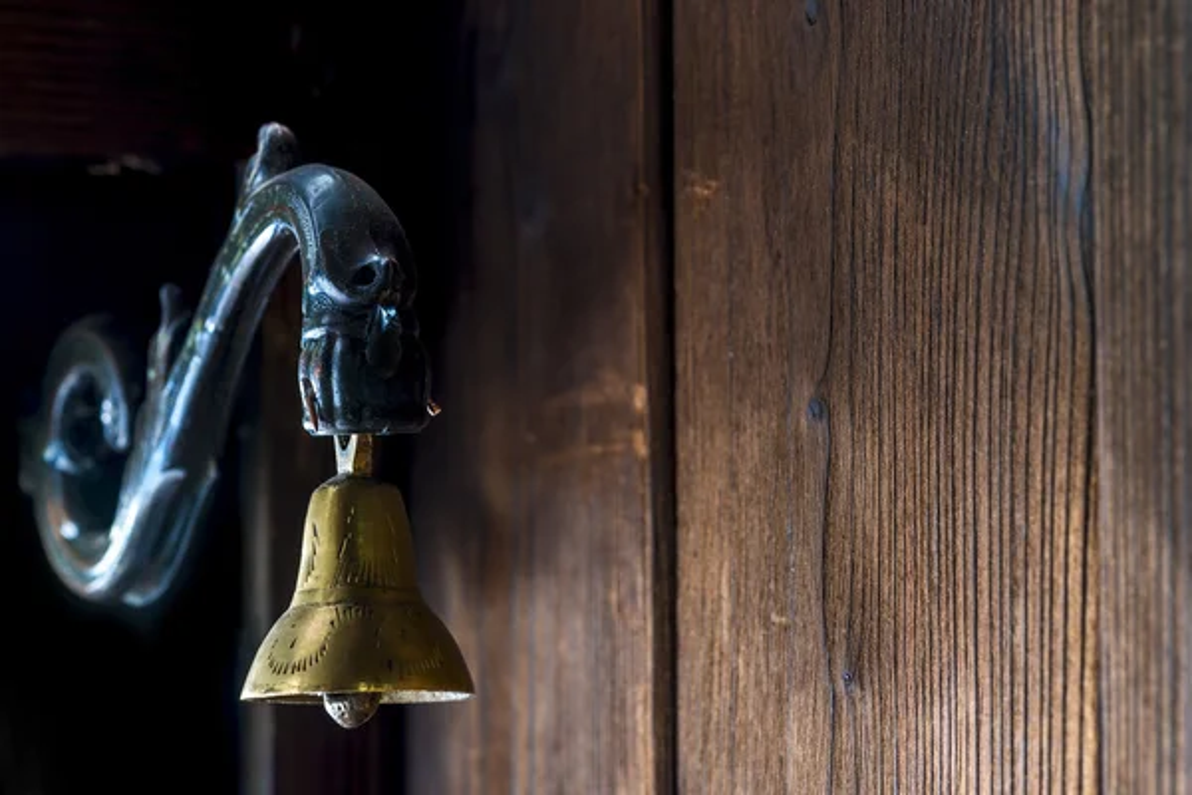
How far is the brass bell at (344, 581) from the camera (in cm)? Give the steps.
Opposite edges: (356, 434), (356, 728)
Actual size ≈ 8.6 cm
Apparent size = 728 − 434 = 294 px
Focal length ≈ 2880 px
Distance from the camera = focal length × actual size / apparent size = 2880 × 8.6 / 294 = 84.2 cm
